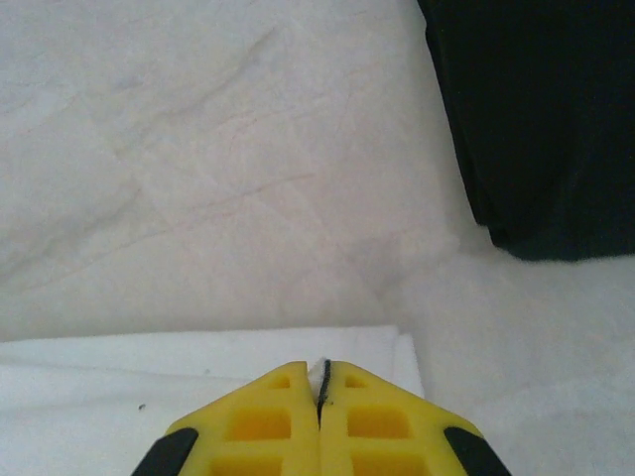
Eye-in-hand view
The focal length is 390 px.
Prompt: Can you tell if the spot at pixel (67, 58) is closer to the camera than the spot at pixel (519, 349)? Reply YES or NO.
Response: NO.

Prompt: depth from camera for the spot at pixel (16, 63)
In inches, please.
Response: Estimated at 7.6 inches.

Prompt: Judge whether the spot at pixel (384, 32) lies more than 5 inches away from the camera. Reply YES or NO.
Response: YES.

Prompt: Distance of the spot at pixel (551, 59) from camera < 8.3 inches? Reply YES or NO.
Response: YES.

